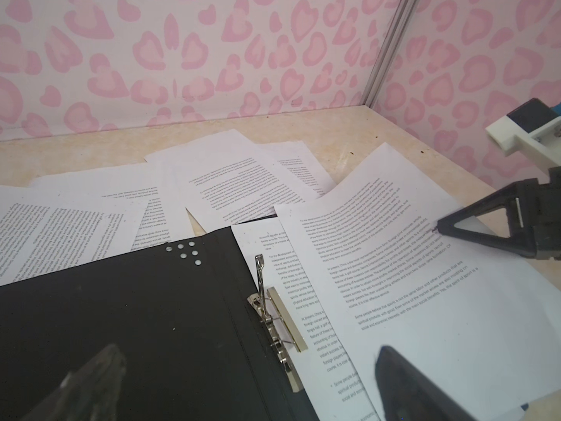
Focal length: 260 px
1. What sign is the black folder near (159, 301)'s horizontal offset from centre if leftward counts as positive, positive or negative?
positive
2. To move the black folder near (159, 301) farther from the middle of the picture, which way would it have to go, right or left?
left
